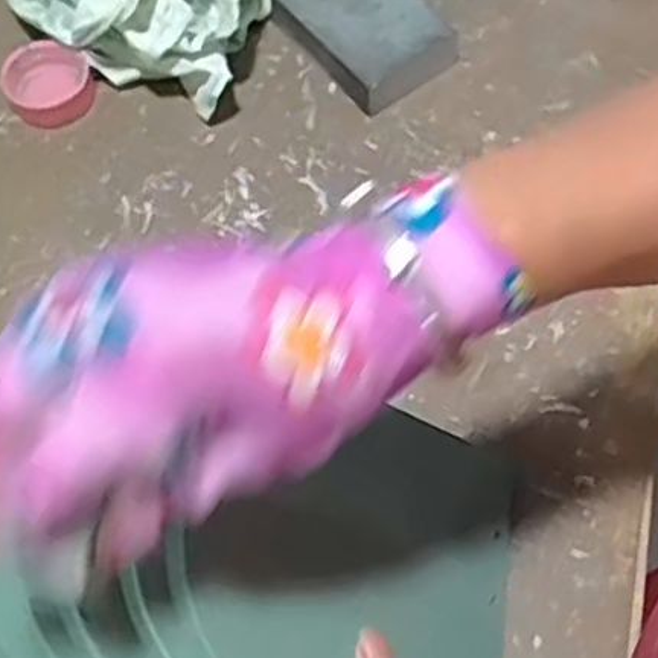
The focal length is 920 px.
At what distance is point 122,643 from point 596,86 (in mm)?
443

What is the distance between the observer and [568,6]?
61.6 centimetres

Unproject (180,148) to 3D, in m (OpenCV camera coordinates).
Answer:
(-0.087, -0.103, 0.578)

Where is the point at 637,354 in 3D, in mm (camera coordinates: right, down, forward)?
(166, 15, 487)

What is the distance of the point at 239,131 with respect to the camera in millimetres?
582

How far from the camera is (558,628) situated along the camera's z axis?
417 mm

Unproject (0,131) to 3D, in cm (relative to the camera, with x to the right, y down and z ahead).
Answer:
(-19.5, -11.4, 59.1)

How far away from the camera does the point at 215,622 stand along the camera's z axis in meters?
0.321

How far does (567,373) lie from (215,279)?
0.907 feet

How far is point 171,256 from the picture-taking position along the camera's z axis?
0.268m

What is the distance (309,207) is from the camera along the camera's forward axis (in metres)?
0.550

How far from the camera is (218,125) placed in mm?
584

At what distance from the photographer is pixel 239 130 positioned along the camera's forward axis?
1.912 ft

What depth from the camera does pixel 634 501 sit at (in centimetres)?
44.8

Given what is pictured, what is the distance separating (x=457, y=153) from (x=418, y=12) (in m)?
0.090

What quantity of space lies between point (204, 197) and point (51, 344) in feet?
1.045

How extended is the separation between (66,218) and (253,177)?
11.0cm
